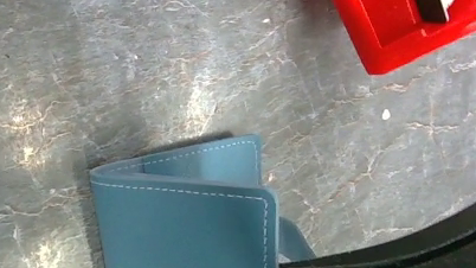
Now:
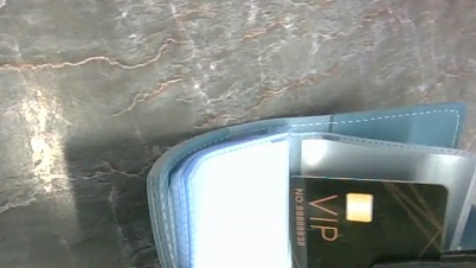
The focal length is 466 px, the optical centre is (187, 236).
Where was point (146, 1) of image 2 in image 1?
[28, 74]
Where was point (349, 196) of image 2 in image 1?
moved
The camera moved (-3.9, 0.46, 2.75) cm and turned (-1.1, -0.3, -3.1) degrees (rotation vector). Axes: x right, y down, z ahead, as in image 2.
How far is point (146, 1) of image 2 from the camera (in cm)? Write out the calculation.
Match in image 1: (28, 74)
Lens distortion: small
With the camera's turn undone = (28, 74) rotated by (1.1, 0.3, 3.1) degrees = (39, 56)
Shift in x = 39 - 146 = -107 px
Pixels from centre = 39 - 187 = -148 px
Depth = (focal length · move right - pixels from centre · move ahead) / shift = (466 · (-3.9) - (-148) · 2.75) / (-107) = (-1817.4 - (-407)) / (-107) = -1410.4 / (-107) = 13.2 cm
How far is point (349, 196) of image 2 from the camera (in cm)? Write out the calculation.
Match in image 1: it moved, so can't triangulate
Depth ≈ 16.9 cm
